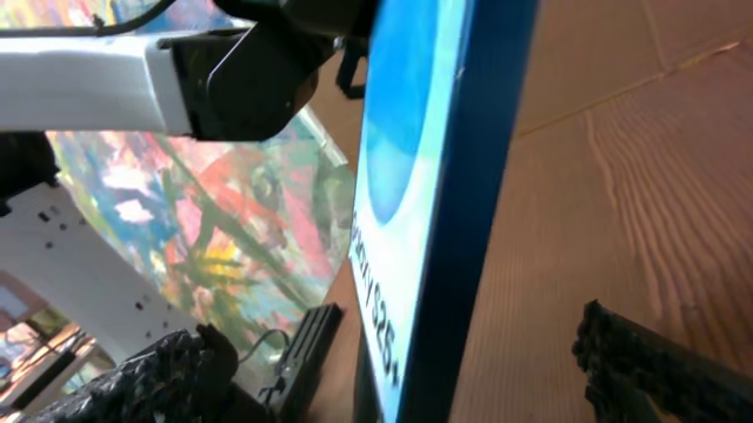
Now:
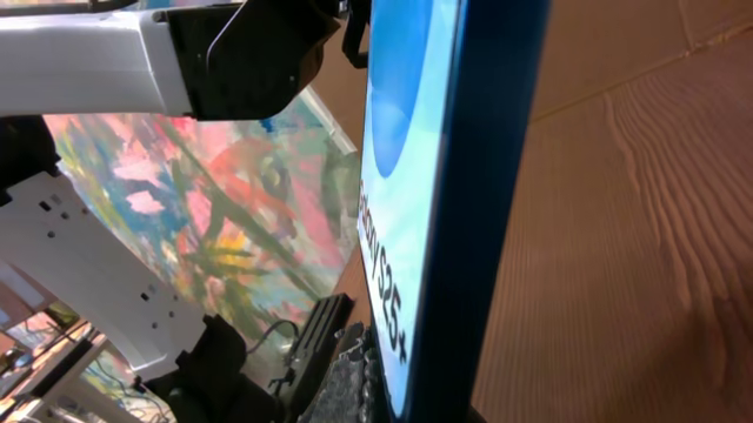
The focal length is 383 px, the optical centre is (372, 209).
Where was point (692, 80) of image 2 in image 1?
[665, 101]
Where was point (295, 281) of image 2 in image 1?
[285, 291]
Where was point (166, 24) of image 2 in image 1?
[169, 51]
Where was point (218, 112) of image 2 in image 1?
[216, 133]
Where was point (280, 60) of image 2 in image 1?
[279, 85]
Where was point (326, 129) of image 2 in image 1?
[317, 141]
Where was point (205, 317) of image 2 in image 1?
[198, 327]
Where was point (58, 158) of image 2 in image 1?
[57, 169]
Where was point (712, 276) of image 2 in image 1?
[680, 286]
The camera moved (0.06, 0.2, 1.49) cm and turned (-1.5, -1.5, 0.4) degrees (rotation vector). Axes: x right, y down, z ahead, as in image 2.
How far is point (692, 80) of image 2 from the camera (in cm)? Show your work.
Same point in image 1: (665, 101)
Lens distortion: small
With the camera's turn undone = (665, 101) rotated by (1.5, 1.5, -0.4) degrees = (683, 86)
Parallax in x = 683 - 692 = -9 px, too small to triangulate
Depth ≈ 50.5 cm
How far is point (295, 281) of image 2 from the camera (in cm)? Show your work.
Same point in image 1: (285, 291)
Lens distortion: small
With the camera's turn undone = (285, 291) rotated by (1.5, 1.5, -0.4) degrees = (296, 281)
Parallax in x = 296 - 295 = 1 px, too small to triangulate
Depth ≈ 122.5 cm
